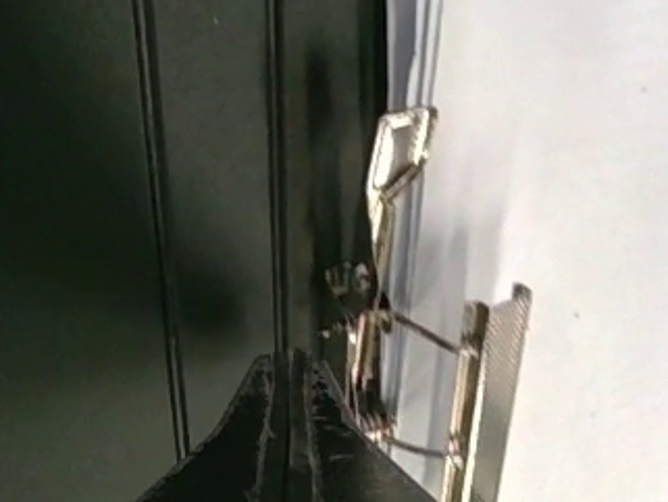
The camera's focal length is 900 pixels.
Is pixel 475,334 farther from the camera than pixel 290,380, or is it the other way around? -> Pixel 475,334
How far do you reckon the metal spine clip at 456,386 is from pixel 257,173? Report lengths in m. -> 0.052 metres
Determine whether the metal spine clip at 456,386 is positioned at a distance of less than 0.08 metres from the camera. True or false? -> False
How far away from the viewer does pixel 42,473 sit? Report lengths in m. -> 0.153 metres
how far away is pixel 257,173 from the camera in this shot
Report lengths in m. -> 0.146 metres
